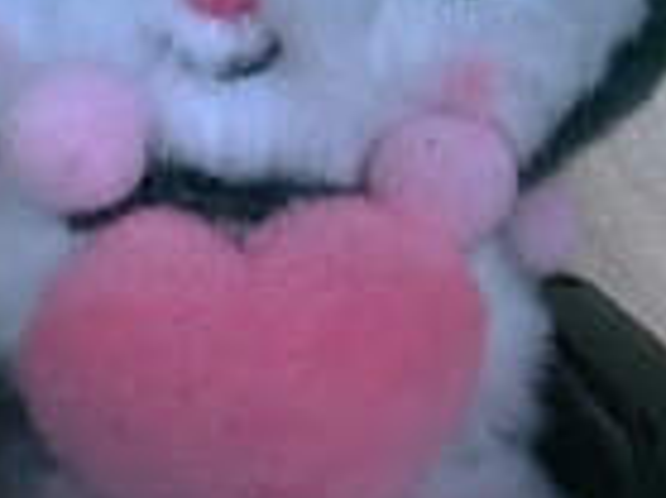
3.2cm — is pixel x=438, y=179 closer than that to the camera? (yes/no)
no

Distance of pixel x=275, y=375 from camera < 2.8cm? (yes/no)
no

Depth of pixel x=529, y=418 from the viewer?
approximately 8.5cm

